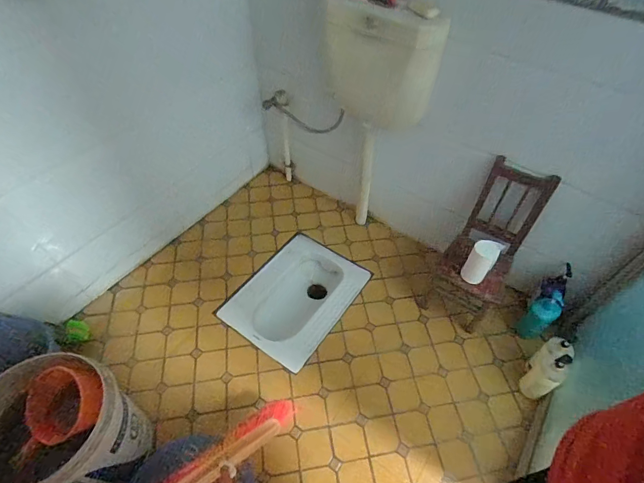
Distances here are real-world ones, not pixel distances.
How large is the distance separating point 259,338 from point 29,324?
0.737 m

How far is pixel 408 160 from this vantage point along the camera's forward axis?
1.489 meters

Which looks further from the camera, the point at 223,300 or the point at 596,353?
the point at 223,300

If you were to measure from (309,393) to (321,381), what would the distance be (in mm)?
57

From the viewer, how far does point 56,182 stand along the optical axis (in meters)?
1.452

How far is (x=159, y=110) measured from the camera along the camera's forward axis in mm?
1623

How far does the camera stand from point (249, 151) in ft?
6.105

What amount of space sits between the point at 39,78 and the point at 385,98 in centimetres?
120.2

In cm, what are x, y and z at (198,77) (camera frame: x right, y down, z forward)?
(-50.0, -66.7, 154.9)

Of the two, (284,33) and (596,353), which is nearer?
(596,353)

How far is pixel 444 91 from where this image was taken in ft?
3.870

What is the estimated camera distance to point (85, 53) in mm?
1331

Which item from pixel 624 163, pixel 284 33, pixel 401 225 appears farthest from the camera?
pixel 401 225

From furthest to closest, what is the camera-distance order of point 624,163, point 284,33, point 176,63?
point 176,63
point 284,33
point 624,163

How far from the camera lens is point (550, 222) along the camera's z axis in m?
1.251

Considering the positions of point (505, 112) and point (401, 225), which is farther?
point (401, 225)

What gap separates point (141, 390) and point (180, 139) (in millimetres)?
1094

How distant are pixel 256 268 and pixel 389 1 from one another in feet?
3.594

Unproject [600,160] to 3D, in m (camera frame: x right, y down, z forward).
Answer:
(0.823, -0.239, 1.065)

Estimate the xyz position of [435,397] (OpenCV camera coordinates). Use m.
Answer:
(0.398, 0.544, 1.264)

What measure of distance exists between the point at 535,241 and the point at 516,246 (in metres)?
0.067

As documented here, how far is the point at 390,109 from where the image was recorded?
1323 millimetres

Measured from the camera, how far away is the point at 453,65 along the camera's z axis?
1.084 m
